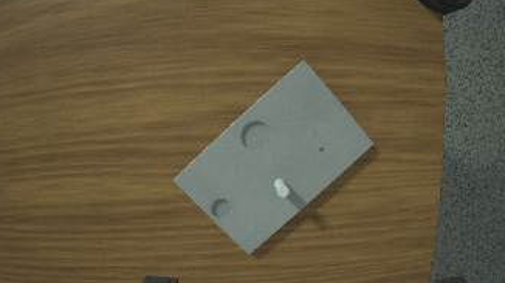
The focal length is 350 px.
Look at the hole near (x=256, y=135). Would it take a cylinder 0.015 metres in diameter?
Yes
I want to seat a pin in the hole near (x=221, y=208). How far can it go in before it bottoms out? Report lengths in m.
0.004 metres
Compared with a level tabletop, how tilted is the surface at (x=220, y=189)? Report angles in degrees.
0 deg
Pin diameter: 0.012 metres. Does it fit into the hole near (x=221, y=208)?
Yes
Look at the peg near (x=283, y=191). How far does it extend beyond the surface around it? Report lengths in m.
0.030 metres
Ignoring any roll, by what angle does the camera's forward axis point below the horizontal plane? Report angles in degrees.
83 deg
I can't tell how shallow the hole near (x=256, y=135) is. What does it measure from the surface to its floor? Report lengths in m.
0.004 metres
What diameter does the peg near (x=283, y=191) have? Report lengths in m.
0.011 metres
